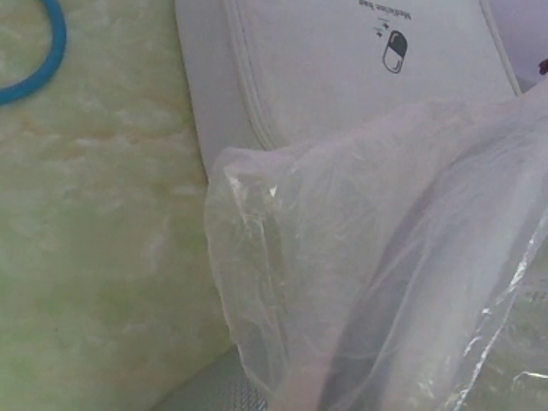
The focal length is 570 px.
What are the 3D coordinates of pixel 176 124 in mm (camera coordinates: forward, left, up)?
(416, 69, 57)

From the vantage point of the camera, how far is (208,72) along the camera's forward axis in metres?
0.393

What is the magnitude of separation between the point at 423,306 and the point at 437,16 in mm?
425

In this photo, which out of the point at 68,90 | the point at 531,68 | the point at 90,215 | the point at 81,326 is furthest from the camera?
the point at 531,68

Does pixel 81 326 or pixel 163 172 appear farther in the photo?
pixel 163 172

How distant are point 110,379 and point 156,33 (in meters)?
0.256

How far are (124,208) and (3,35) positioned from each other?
0.452ft

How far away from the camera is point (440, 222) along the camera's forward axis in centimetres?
9.2

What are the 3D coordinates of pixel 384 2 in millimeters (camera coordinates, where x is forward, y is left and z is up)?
(430, -83, 152)

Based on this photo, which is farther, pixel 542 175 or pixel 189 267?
pixel 189 267

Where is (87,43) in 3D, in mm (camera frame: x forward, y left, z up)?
(410, 130, 112)

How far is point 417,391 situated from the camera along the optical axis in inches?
2.91

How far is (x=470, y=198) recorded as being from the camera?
0.092 m

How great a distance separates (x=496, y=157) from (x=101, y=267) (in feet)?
0.970

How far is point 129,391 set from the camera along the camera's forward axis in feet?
1.078

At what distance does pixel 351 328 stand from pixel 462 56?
0.411m

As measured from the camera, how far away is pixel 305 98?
0.357m

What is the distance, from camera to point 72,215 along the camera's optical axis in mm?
356

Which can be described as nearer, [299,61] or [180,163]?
[299,61]

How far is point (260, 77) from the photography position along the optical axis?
0.350 meters

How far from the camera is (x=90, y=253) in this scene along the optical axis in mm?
352

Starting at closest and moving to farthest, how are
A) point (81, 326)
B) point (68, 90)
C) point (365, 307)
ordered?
point (365, 307)
point (81, 326)
point (68, 90)

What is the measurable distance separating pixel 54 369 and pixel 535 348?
0.250m
